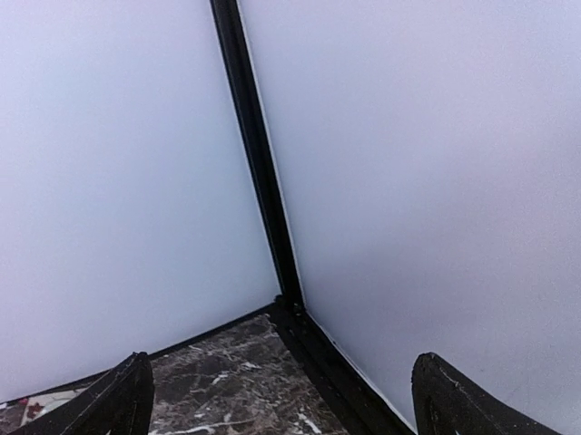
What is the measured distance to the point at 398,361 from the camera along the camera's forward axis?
29.9cm

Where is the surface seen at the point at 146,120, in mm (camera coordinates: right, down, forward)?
(-184, -132, 382)

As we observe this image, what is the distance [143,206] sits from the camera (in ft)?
1.378

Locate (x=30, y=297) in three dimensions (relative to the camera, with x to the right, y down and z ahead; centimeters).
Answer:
(-40.4, 12.8, 37.5)

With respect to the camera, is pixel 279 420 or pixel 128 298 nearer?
pixel 279 420

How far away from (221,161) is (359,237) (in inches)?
9.48

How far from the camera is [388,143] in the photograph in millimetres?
221

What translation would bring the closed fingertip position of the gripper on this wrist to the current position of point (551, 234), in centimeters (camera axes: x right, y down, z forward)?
(13.5, -4.4, 2.2)

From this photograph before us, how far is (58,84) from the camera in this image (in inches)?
12.24

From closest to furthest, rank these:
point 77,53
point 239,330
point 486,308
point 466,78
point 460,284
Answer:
point 466,78 → point 486,308 → point 460,284 → point 77,53 → point 239,330

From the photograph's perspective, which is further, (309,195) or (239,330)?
(239,330)

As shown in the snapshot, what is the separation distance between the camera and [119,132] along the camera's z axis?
1.217ft

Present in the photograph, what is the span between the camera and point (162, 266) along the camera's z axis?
46.0cm

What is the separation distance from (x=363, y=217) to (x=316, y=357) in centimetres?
24.3

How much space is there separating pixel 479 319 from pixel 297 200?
288 millimetres

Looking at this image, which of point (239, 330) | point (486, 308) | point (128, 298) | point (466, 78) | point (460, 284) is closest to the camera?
point (466, 78)

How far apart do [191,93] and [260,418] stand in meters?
0.444

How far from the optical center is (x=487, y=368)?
17.4 cm

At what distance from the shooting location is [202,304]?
1.682ft

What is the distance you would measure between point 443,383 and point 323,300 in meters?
0.387

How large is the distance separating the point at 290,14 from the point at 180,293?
1.424 feet

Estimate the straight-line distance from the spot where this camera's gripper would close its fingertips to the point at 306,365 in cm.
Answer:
35.7

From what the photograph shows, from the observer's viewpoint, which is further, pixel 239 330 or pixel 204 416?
pixel 239 330

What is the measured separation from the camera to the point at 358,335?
15.04 inches

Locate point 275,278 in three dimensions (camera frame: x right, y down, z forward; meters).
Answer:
(-0.012, 0.110, 0.559)

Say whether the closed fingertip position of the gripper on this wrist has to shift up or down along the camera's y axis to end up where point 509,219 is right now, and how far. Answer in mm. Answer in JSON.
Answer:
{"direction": "up", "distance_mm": 51}

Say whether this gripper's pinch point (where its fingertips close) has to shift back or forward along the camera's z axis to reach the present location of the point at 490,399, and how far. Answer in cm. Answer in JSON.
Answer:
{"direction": "back", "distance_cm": 3.4}
